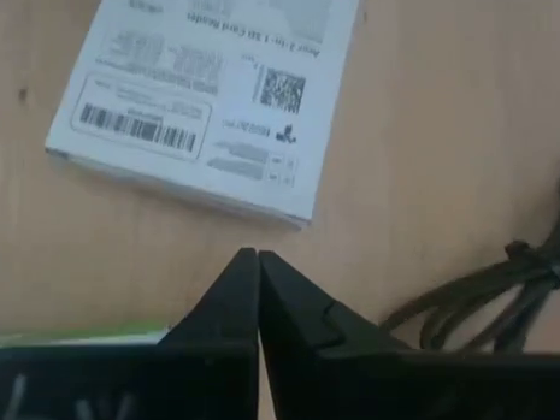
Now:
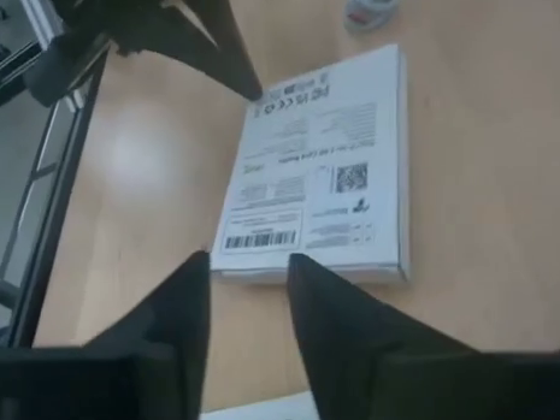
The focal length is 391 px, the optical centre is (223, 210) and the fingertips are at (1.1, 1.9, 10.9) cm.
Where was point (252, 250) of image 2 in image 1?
[126, 140]
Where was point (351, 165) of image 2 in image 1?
[285, 72]
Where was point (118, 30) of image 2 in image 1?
out of view
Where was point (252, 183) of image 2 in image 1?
[138, 30]
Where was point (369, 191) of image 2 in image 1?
[299, 119]
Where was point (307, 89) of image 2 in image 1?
out of view
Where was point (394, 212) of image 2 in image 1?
[320, 159]
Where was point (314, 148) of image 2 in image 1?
[243, 22]
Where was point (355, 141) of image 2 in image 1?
[298, 40]
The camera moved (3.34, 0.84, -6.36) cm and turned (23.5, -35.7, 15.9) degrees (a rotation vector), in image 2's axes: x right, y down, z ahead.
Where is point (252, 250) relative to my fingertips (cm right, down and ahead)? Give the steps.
In image 1: (126, 140)
Lens distortion: small
Without the rotation = (126, 140) rotated by (-23.5, 35.7, -15.9) degrees = (388, 301)
Shift in x = 388 - 252 = 136 px
Pixels from centre = 388 - 223 = 165 px
Depth = (focal length * move right - pixels from centre * move ahead) / shift = (391 * 3.34 - 165 * (-6.36)) / 136 = (1305.94 - (-1049.4)) / 136 = 2355.34 / 136 = 17.3 cm
Right of the camera = (x - centre x) * depth / focal length = (252 - 223) * 17.3 / 391 = 1.3 cm
Down from the camera = (y - centre y) * depth / focal length = (250 - 210) * 17.3 / 391 = 1.8 cm
From the fingertips = (right, down, depth) - fingertips = (1.3, 1.8, 17.3) - (1.1, 1.9, 10.9) = (0.2, -0.1, 6.4) cm
Would the fingertips close on that exact spot? no
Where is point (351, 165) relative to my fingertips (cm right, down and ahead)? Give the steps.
In image 1: (285, 72)
Lens distortion: small
Without the rotation = (285, 72) rotated by (-23.5, 35.7, -15.9) degrees = (555, 170)
Shift in x = 555 - 351 = 204 px
Pixels from centre = 555 - 223 = 332 px
Depth = (focal length * move right - pixels from centre * move ahead) / shift = (391 * 3.34 - 332 * (-6.36)) / 204 = (1305.94 - (-2111.52)) / 204 = 3417.46 / 204 = 16.8 cm
Right of the camera = (x - centre x) * depth / focal length = (351 - 223) * 16.8 / 391 = 5.5 cm
Down from the camera = (y - centre y) * depth / focal length = (165 - 210) * 16.8 / 391 = -1.9 cm
From the fingertips = (right, down, depth) - fingertips = (5.5, -1.9, 16.8) - (1.1, 1.9, 10.9) = (4.4, -3.8, 5.9) cm
Would the fingertips close on that exact spot? no
